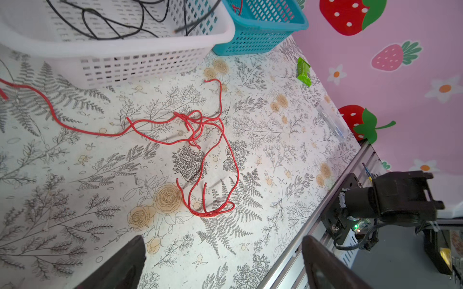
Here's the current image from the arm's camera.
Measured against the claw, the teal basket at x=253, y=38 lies right.
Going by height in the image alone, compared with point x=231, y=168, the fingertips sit lower.
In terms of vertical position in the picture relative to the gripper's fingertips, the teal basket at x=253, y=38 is further up.
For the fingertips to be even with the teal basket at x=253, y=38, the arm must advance 341 mm.
